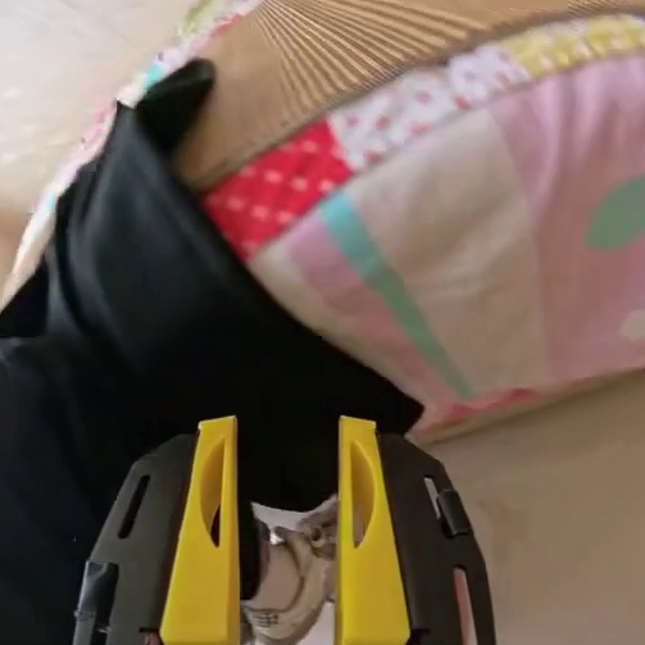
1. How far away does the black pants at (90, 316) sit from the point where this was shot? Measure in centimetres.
approx. 24.3 centimetres
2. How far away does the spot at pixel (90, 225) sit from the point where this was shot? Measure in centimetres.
approx. 23.7 centimetres
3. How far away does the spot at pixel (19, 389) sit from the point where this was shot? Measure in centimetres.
approx. 22.2 centimetres
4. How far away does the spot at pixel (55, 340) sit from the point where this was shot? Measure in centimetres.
approx. 25.7 centimetres
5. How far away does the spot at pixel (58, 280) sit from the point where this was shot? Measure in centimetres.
approx. 25.3 centimetres
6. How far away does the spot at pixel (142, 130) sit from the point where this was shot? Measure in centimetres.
approx. 21.3 centimetres
